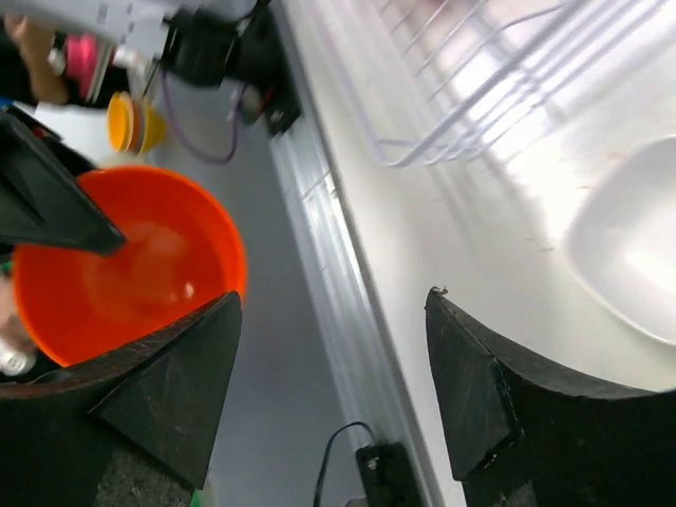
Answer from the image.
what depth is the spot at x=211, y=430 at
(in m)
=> Approximately 0.118 m.
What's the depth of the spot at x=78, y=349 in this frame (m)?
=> Approximately 0.217 m.
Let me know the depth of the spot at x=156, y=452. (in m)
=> Approximately 0.085 m.
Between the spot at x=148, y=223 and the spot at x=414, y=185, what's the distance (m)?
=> Approximately 0.253 m.
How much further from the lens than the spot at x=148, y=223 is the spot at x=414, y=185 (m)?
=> Approximately 0.170 m.
